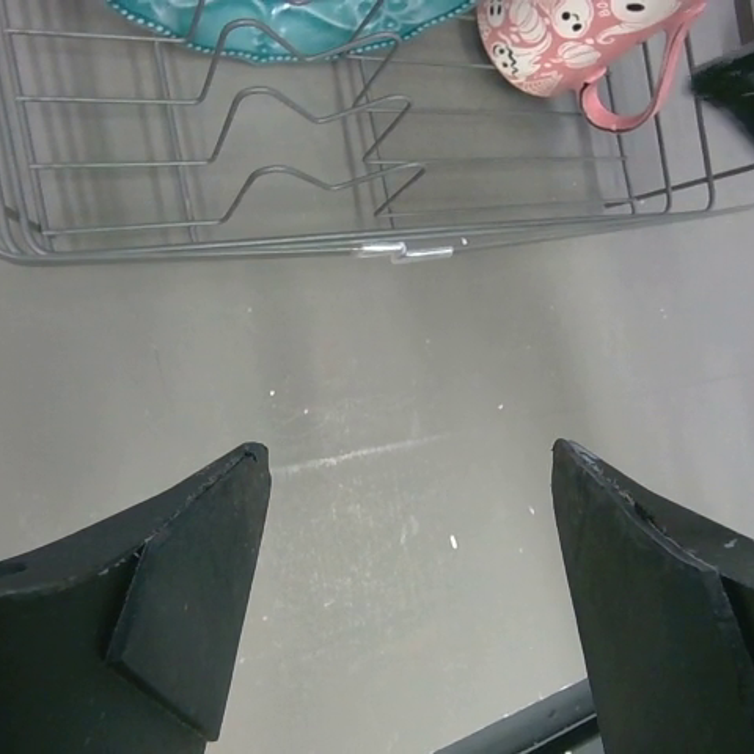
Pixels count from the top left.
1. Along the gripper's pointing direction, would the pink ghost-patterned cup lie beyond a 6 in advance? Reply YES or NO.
YES
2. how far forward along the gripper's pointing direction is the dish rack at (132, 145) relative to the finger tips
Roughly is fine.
Roughly 8 in.
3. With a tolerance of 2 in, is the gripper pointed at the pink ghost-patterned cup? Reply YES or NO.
NO
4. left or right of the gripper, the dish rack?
I'm going with left.
